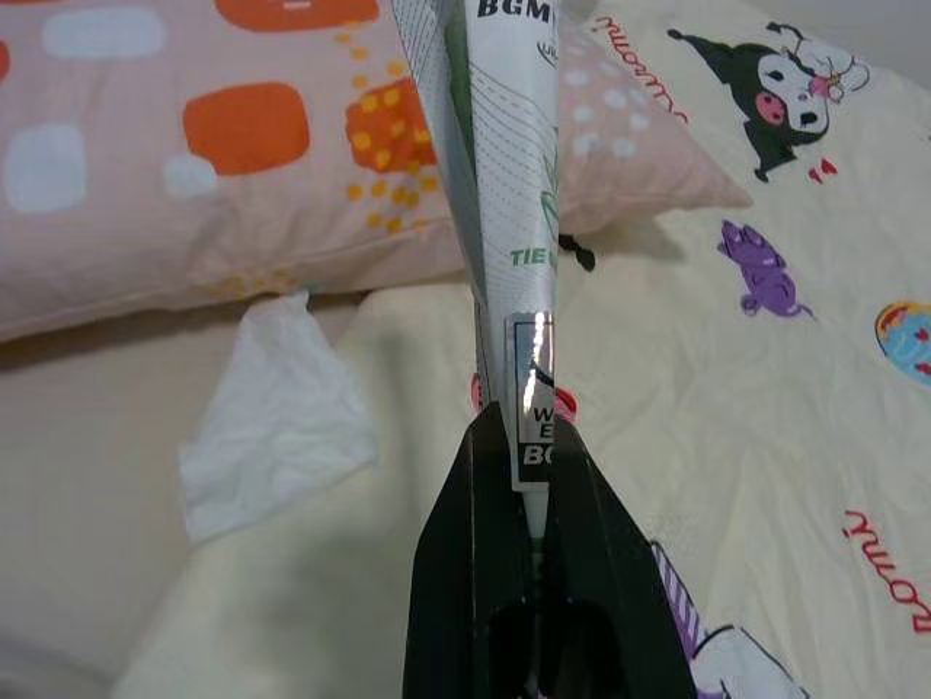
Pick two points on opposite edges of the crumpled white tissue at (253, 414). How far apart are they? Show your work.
Physical size ≈ 9.5 cm
Edge pixels: (179, 454), (349, 365)
Apparent size = √((349 - 179)² + (454 - 365)²) = 192 px
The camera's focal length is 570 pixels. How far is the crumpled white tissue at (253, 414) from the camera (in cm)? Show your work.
Depth = focal length · physical size / apparent size = 570 · 9.5 / 192 = 28.2 cm
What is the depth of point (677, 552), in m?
0.348
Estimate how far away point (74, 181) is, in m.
0.271
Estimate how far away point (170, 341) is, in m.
0.362
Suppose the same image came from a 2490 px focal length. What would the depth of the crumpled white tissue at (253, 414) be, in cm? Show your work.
Depth = focal length · physical size / apparent size = 2490 · 9.5 / 192 = 123.2 cm
